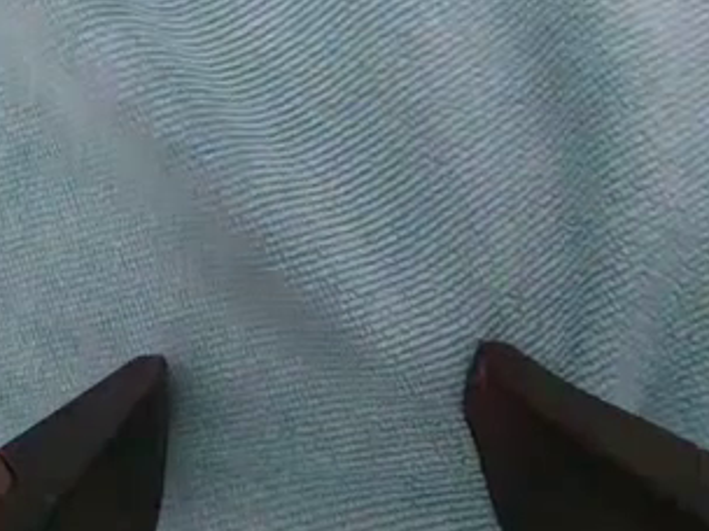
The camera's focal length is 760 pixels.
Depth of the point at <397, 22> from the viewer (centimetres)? Approx. 10.9 cm.
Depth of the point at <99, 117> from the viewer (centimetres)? Approx. 11.0 cm.
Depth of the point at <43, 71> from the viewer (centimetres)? Approx. 11.1 cm.
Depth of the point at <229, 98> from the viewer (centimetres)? Approx. 11.0 cm.
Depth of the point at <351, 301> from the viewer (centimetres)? Approx. 10.8 cm.
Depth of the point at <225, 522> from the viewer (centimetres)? Approx. 11.1 cm.
